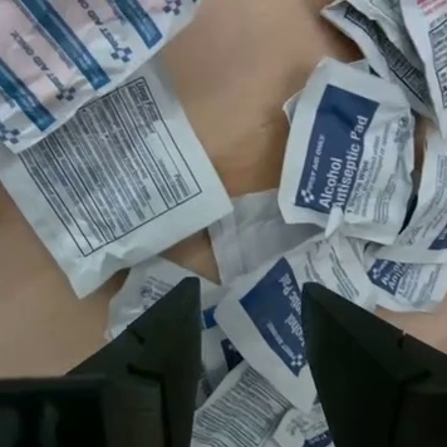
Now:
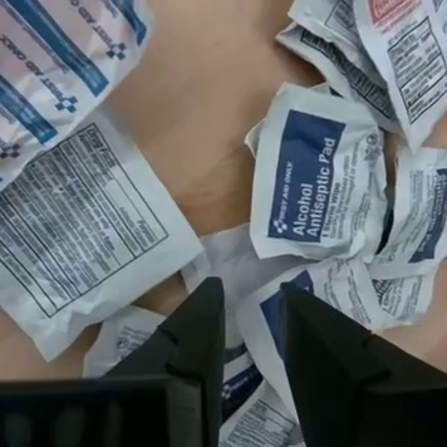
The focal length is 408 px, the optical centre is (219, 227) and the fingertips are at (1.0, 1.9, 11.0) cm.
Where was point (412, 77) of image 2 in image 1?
out of view
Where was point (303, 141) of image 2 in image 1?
[337, 116]
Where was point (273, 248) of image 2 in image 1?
[299, 216]
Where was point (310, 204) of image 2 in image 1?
[338, 178]
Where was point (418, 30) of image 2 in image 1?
out of view
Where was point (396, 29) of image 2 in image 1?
[439, 12]
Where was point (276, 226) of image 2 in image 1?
[304, 196]
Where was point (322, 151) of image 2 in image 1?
[354, 128]
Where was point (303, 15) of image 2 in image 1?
out of view
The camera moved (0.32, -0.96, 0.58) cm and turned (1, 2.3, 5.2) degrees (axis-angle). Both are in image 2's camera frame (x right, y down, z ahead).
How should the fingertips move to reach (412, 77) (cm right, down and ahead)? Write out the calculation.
Same point in image 1: out of view, so can't triangulate
Depth ~ 12.2 cm
Right of the camera = (x - centre x) * depth / focal length = (412 - 219) * 12.2 / 408 = 5.8 cm
Down from the camera = (y - centre y) * depth / focal length = (77 - 227) * 12.2 / 408 = -4.5 cm
From the fingertips = (right, down, depth) - fingertips = (5.8, -4.5, 12.2) - (1.0, 1.9, 11.0) = (4.8, -6.4, 1.2) cm
Would the fingertips close on that exact spot? no
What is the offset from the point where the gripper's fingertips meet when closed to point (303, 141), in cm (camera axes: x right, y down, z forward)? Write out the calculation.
Same point in image 1: (337, 116)
Lens distortion: small
Corrected for the turn = (337, 116) rotated by (-1, -2.3, -5.2) degrees = (309, 115)
Parallax in y = 115 - 141 = -26 px
Pixels from centre = 115 - 227 = -112 px
Depth = (focal length * move down - pixels from centre * move ahead) / parallax = (408 * (-0.96) - (-112) * 0.58) / (-26) = (-391.68 - (-64.96)) / (-26) = -326.72 / (-26) = 12.6 cm
Right of the camera = (x - centre x) * depth / focal length = (303 - 219) * 12.6 / 408 = 2.6 cm
Down from the camera = (y - centre y) * depth / focal length = (141 - 227) * 12.6 / 408 = -2.7 cm
From the fingertips = (right, down, depth) - fingertips = (2.6, -2.7, 12.6) - (1.0, 1.9, 11.0) = (1.6, -4.6, 1.6) cm
Would the fingertips close on that exact spot? no
